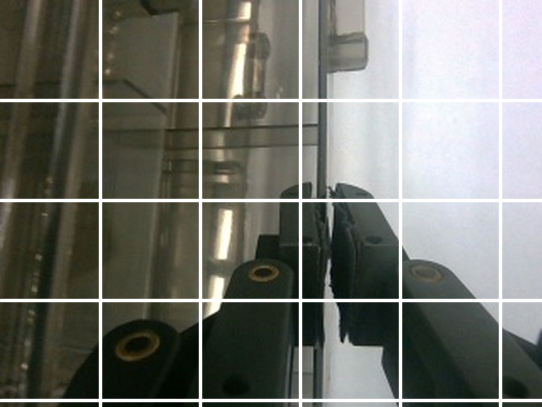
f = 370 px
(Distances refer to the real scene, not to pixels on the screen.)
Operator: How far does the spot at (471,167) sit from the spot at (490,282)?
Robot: The estimated distance from the spot at (471,167) to the spot at (490,282) is 4.6 cm.
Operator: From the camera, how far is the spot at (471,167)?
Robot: From where the picture was taken, the spot at (471,167) is about 14.4 cm away.
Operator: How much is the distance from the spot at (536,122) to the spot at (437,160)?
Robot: The 3D distance between the spot at (536,122) and the spot at (437,160) comes to 4.1 cm.
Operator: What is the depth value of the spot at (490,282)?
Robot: The spot at (490,282) lies at roughly 13.7 cm from the camera.
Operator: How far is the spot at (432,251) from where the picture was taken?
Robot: The distance from the camera to the spot at (432,251) is 14.3 cm.
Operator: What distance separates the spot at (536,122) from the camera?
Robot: The spot at (536,122) appears at a camera distance of 14.1 cm.
